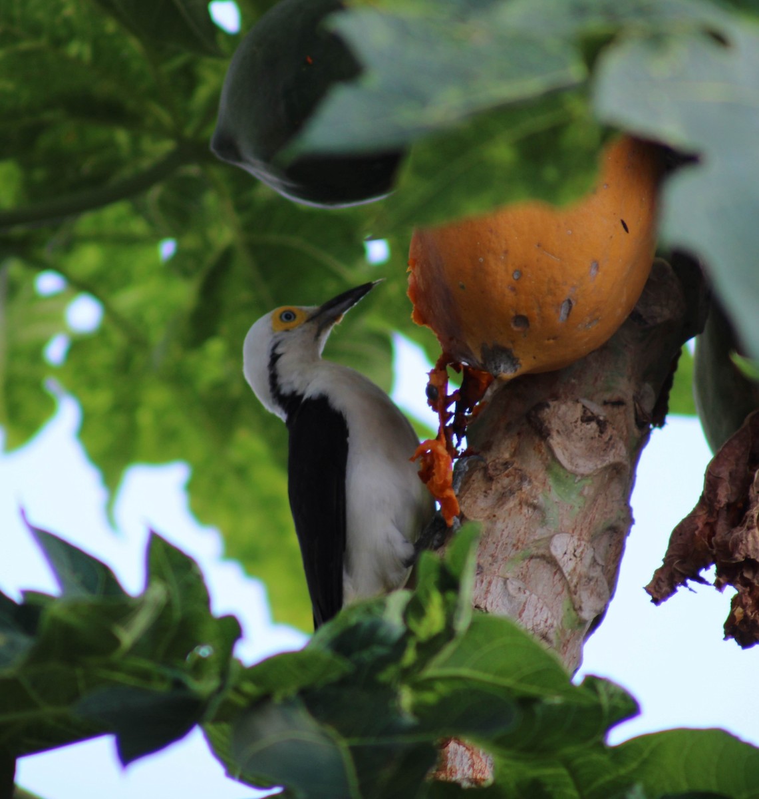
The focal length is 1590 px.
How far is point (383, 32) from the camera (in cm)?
41.2
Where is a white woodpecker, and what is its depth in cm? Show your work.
Position in the image: (338, 456)
Endpoints: (295, 307), (379, 592)
Apparent size = sqrt((379 - 295)**2 + (592 - 307)**2) = 297 px
True size ~ 14.5 cm
Distance from the camera = focal length * true size / apparent size = 1590 * 14.5 / 297 = 77.6 cm
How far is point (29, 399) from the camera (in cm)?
86.3
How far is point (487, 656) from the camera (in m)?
0.47
